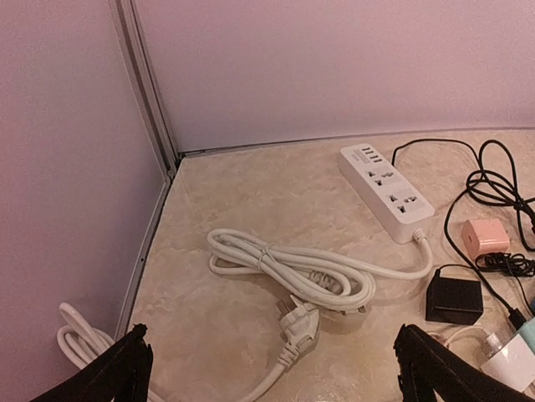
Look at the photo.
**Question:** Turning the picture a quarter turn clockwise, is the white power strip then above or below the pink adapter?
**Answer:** above

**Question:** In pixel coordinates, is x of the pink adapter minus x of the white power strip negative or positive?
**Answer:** positive

